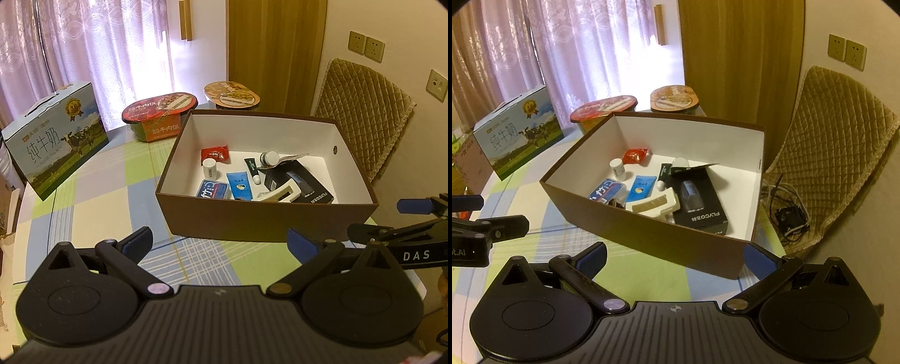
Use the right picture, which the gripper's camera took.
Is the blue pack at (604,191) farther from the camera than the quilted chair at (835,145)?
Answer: No
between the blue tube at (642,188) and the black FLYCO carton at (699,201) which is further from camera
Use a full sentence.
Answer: When the blue tube at (642,188) and the black FLYCO carton at (699,201) are compared by camera distance, the farther is the blue tube.
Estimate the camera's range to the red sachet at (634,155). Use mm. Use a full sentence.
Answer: The camera is separated from the red sachet at (634,155) by 474 mm.
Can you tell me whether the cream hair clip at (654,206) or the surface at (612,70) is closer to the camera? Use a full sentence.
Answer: The nearer to the camera, of the cream hair clip at (654,206) and the surface at (612,70), is the cream hair clip at (654,206).
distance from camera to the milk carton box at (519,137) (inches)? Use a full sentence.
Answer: In this image, the depth of the milk carton box at (519,137) is roughly 19.9 in.
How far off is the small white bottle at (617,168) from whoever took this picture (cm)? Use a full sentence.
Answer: The camera is separated from the small white bottle at (617,168) by 42.6 cm.
